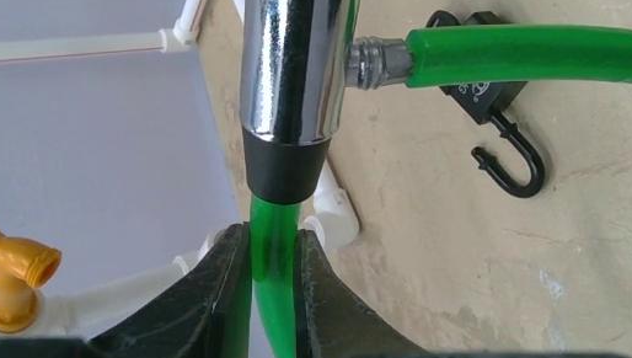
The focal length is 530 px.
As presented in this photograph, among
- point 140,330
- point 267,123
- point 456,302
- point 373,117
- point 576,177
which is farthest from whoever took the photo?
point 373,117

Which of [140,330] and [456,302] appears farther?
[456,302]

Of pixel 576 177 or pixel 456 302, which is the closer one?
pixel 576 177

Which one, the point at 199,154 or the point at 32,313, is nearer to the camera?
the point at 32,313

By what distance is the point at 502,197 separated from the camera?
0.362 meters

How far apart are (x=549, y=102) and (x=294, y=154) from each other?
10.24 inches

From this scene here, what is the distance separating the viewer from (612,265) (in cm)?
30.7

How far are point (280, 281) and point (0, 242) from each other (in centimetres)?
19.5

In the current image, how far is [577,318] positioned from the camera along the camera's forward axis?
33.3cm

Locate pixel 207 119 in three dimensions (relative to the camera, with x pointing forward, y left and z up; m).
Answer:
(0.771, 0.161, 0.087)

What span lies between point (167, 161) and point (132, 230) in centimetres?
10.6

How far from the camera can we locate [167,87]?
0.748 metres

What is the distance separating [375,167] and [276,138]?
0.366 metres

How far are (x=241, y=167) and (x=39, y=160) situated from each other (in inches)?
9.83

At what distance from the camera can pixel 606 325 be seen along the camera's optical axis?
1.045 ft

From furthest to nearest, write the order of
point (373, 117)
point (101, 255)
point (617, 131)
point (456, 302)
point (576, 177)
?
point (101, 255) → point (373, 117) → point (456, 302) → point (576, 177) → point (617, 131)

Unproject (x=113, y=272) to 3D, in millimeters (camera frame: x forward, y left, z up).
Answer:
(663, 256, -117)

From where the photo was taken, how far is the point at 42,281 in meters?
0.251

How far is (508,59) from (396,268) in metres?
0.377

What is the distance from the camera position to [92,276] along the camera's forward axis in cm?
64.9

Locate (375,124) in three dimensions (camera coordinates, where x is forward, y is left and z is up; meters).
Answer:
(0.457, -0.051, 0.047)

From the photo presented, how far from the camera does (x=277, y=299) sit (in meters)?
0.133

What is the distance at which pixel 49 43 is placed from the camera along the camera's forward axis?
645mm
